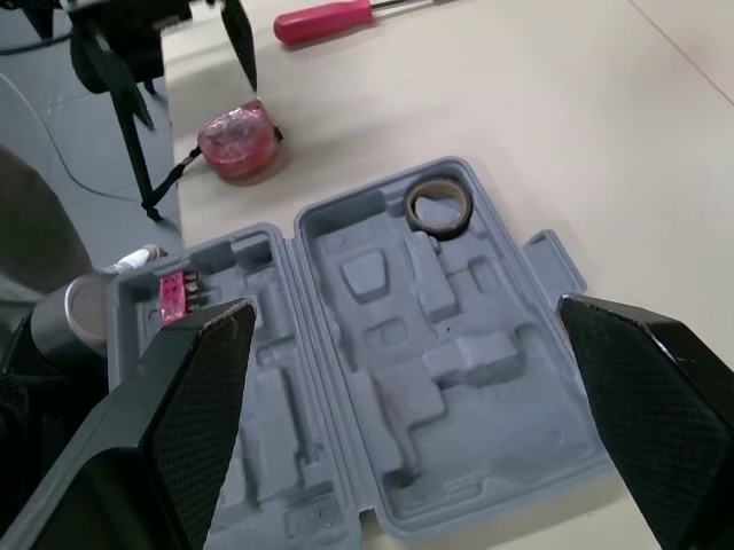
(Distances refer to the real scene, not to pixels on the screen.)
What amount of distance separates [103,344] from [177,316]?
13.8cm

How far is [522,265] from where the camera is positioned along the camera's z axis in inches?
9.98

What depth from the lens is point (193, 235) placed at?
319 mm

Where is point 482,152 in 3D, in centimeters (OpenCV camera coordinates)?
(7.7, -8.5, 31.3)

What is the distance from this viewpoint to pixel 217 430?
0.252 feet

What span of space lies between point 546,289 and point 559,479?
94mm

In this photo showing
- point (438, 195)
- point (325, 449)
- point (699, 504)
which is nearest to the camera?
point (699, 504)

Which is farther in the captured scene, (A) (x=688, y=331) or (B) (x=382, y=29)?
(B) (x=382, y=29)

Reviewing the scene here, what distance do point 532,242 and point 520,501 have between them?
0.432 ft

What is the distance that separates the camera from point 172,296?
0.281 metres

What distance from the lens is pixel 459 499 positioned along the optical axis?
0.213 m

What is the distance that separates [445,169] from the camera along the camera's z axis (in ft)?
0.960

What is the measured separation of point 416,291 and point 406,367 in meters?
0.046

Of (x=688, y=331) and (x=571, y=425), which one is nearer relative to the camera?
(x=688, y=331)

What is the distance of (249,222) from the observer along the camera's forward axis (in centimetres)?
31.6

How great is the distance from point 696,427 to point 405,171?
0.247 meters

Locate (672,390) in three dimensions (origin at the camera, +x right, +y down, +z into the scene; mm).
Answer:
(44, 17, 65)

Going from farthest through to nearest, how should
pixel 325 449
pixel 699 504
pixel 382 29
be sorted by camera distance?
1. pixel 382 29
2. pixel 325 449
3. pixel 699 504

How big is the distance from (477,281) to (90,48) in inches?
10.96

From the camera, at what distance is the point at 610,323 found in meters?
0.081

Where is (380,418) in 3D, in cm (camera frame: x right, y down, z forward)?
(0.5, 7.3, 23.0)

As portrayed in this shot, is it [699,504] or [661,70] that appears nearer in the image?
[699,504]

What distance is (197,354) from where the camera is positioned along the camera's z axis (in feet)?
0.232
